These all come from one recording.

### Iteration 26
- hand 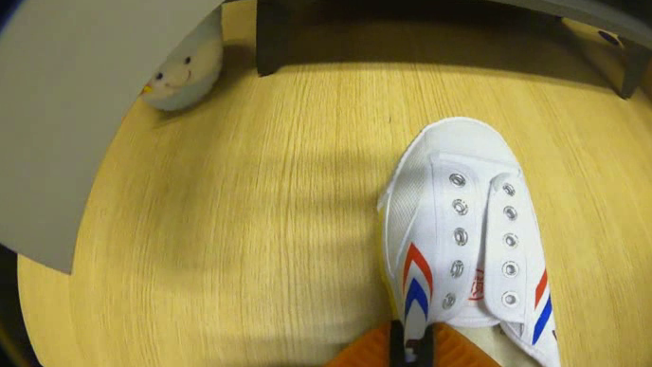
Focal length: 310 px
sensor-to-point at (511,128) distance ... 235 mm.

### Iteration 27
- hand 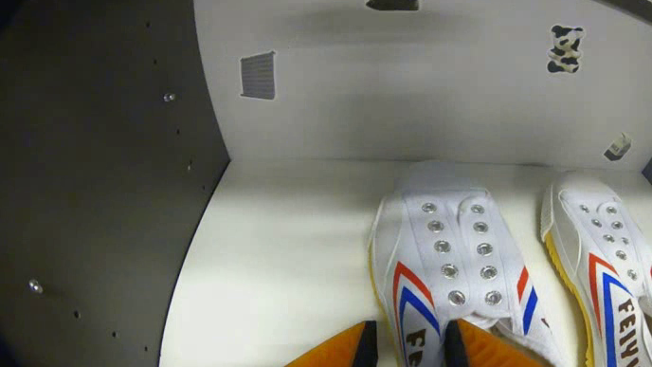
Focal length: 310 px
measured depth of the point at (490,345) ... 87 mm.
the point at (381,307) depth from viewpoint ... 142 mm.
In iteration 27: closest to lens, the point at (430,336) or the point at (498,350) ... The point at (498,350).
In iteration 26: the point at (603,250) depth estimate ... 164 mm.
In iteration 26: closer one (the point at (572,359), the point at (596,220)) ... The point at (572,359).
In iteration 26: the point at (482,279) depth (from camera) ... 121 mm.
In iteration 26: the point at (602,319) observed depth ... 138 mm.
